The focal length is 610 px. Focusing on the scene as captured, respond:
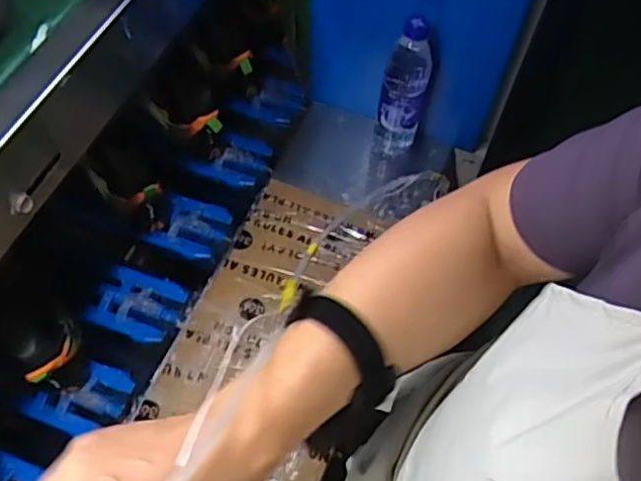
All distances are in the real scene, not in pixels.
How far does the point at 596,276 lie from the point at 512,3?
0.891 m

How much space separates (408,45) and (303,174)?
1.074 feet

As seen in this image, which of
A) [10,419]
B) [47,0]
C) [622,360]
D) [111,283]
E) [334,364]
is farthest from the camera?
[111,283]

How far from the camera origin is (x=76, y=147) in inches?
38.40

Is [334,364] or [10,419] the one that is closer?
[334,364]

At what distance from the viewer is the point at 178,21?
1.074 meters

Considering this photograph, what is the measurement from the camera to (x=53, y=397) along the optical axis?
80.9 centimetres

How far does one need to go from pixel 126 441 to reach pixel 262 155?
2.584 ft

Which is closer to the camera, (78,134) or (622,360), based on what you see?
(622,360)

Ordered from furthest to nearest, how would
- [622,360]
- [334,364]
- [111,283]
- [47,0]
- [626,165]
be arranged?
[111,283]
[47,0]
[334,364]
[626,165]
[622,360]

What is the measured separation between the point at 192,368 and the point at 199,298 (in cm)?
11.1

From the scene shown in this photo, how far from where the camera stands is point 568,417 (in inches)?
8.54

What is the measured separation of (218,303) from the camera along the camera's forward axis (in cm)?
84.3

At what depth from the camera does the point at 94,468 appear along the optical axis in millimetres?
290

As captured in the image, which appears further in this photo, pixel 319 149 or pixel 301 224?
pixel 319 149

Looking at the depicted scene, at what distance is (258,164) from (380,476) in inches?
28.29

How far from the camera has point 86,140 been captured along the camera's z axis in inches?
38.56

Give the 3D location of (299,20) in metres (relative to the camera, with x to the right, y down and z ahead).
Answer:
(-0.037, -0.383, 1.083)

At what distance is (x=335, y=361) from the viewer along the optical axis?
344 millimetres

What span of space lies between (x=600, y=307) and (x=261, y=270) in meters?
0.658

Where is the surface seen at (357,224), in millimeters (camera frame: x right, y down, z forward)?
(56, -24, 924)

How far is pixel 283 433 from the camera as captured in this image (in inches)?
12.79

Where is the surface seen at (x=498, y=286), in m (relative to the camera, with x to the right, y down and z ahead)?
(0.114, 0.030, 0.392)
